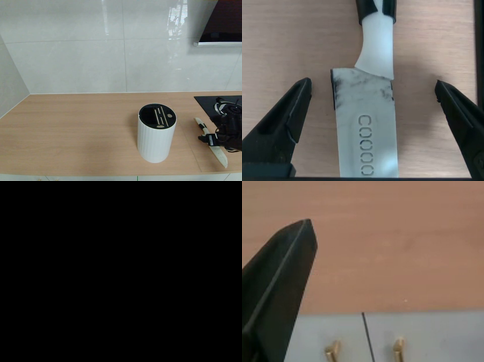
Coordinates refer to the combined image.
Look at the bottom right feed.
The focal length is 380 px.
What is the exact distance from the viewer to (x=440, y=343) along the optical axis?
17.49 inches

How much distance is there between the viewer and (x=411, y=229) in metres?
0.49

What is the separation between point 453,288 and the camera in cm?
40.5

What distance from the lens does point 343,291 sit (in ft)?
1.39

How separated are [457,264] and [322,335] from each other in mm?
173

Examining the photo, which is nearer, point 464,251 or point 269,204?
point 464,251

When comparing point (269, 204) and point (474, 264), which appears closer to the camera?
point (474, 264)

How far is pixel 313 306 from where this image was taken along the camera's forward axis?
0.41 metres

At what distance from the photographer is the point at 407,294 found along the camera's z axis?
409 millimetres

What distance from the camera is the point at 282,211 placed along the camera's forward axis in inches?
21.76

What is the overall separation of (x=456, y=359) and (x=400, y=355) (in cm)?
7.5

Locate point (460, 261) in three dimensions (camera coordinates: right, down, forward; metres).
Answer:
(0.113, -0.011, 0.432)

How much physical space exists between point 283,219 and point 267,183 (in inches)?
4.43

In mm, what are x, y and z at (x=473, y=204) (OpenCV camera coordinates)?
(153, -93, 511)

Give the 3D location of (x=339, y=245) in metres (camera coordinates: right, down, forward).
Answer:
(-0.028, -0.033, 0.481)

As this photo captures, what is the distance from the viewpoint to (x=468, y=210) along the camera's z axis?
501 mm

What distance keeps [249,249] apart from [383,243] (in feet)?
0.54

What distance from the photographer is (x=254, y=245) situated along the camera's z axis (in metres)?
0.50

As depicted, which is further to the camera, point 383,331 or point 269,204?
point 269,204

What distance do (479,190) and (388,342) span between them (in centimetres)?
25.9

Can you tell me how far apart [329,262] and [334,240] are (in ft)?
0.14
